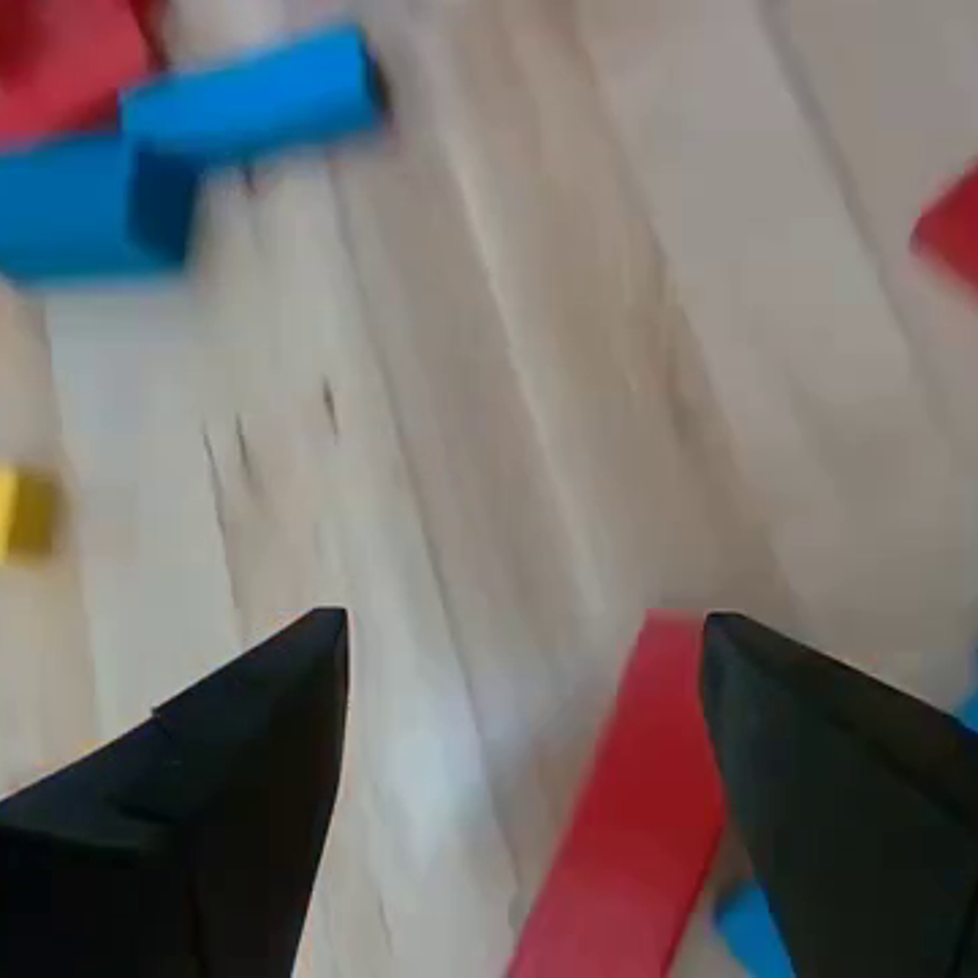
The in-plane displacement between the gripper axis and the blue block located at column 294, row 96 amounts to 5.4 centimeters to the left and 7.7 centimeters up.
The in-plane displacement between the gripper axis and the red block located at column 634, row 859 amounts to 2.8 centimeters to the right and 7.9 centimeters down.
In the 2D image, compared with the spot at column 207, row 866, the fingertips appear higher.
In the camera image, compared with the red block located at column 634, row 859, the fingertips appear higher.
